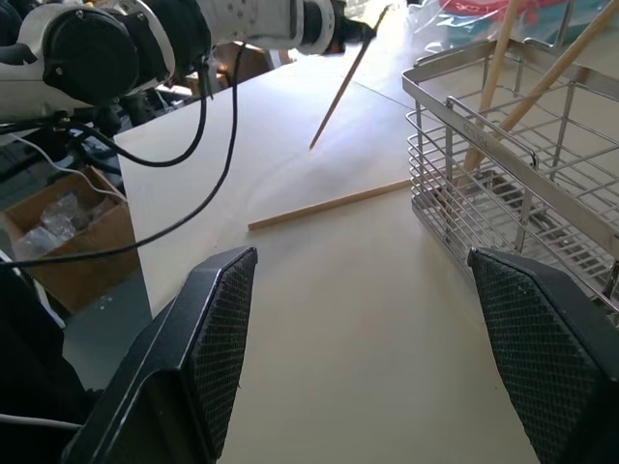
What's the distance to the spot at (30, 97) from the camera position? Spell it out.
Ten inches
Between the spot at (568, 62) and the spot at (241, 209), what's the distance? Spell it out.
Thirteen inches
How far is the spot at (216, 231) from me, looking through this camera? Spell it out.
Seventeen inches
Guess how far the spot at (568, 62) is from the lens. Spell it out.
Nine inches
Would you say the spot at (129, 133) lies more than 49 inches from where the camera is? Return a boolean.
False
